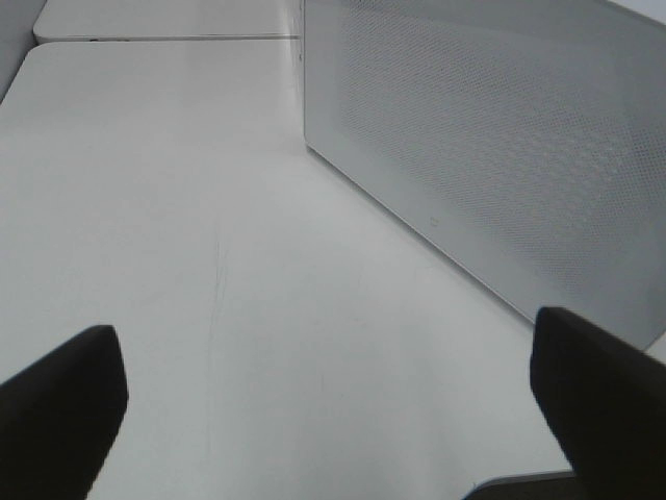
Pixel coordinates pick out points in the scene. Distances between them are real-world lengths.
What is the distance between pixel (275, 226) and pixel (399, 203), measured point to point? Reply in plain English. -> Estimated: 0.121 m.
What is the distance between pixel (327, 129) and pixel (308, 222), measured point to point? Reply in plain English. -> Estimated: 0.100 m.
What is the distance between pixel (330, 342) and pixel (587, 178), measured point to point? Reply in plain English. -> Estimated: 0.222 m.
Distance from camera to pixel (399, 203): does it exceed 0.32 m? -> Yes.
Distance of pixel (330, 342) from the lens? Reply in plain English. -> The camera is 0.414 m from pixel (330, 342).
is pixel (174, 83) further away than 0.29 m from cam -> Yes.
